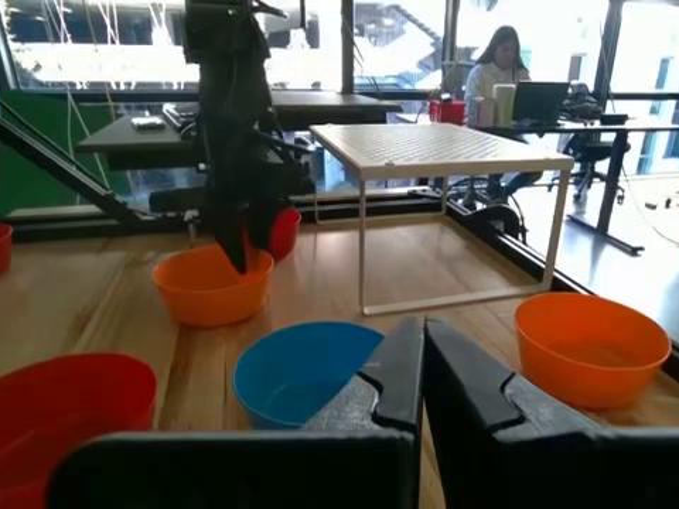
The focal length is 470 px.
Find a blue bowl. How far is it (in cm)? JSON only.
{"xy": [303, 361], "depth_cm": 37.4}
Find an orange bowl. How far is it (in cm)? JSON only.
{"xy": [594, 348], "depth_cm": 41.7}
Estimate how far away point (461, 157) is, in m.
0.467
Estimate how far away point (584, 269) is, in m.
2.468
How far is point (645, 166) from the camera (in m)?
4.072
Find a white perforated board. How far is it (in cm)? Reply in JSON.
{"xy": [406, 154], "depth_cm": 47.8}
